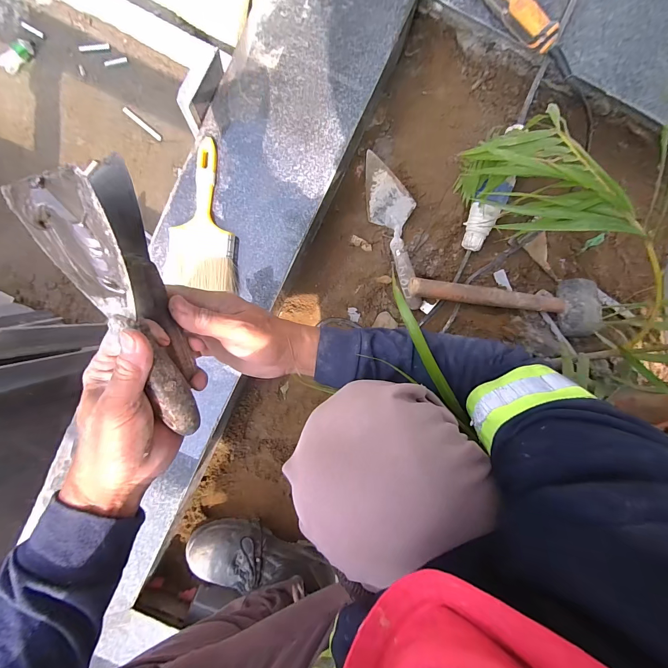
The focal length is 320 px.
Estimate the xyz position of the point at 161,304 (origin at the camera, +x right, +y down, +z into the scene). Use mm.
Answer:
(-134, -23, 252)

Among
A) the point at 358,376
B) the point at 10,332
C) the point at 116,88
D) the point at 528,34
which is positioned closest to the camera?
the point at 358,376

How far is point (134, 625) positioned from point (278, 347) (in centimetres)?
62.8

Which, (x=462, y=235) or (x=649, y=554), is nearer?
(x=649, y=554)

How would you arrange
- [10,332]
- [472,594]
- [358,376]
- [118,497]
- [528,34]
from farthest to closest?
[10,332], [528,34], [358,376], [118,497], [472,594]

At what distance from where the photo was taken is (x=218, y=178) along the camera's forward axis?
1.649 feet

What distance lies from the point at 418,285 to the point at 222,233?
0.327 m

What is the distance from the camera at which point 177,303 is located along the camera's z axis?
0.841 feet

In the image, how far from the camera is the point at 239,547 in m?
0.607

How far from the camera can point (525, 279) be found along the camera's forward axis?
60.6 cm

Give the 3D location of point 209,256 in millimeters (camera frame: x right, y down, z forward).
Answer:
(-188, -116, 486)

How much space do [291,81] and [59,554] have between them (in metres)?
0.616

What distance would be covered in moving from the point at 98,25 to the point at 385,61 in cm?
185.3

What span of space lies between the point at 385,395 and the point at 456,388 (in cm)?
11.2

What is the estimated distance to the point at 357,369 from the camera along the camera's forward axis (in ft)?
1.025

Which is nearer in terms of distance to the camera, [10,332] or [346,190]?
[346,190]

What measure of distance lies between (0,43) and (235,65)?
1.956 metres

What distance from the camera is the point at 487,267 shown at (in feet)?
1.994

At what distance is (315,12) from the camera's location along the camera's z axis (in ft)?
1.604

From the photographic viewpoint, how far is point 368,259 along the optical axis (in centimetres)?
60.0

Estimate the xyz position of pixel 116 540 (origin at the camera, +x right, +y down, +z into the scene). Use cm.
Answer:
(-16.4, 15.6, 24.3)

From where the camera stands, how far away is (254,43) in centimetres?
49.1

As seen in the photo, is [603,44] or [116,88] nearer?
[603,44]
